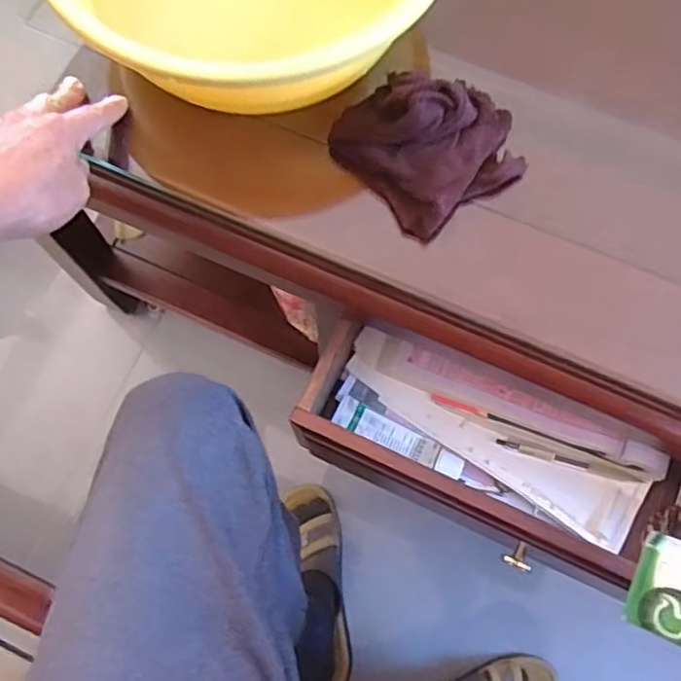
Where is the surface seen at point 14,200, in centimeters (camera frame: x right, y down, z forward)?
(-18.5, -7.9, 37.0)

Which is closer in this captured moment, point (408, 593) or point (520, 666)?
point (520, 666)

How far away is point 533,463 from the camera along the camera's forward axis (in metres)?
0.621

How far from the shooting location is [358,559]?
121.3 centimetres

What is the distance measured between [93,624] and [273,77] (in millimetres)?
370

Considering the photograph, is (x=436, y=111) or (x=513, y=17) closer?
(x=436, y=111)

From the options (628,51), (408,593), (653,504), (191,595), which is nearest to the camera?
(191,595)

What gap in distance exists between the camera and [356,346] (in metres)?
0.646

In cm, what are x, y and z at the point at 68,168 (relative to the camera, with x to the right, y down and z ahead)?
(-16.9, -10.6, 40.6)

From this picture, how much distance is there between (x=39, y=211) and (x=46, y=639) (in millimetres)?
278

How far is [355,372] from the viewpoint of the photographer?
25.49 inches

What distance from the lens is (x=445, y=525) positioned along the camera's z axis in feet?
4.039

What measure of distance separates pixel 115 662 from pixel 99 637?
18 millimetres

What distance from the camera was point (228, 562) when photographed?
0.462 meters

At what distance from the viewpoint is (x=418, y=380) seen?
642 millimetres

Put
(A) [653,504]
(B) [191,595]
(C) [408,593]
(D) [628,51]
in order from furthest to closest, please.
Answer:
(C) [408,593] > (D) [628,51] > (A) [653,504] > (B) [191,595]

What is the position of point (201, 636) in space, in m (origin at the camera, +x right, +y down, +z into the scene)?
(-0.092, 0.196, 0.434)

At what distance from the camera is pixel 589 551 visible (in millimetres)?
523

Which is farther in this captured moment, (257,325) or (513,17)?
(257,325)

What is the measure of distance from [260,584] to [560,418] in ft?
1.029

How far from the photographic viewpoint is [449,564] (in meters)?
1.230

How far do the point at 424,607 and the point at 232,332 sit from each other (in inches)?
25.06

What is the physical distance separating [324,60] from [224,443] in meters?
0.287
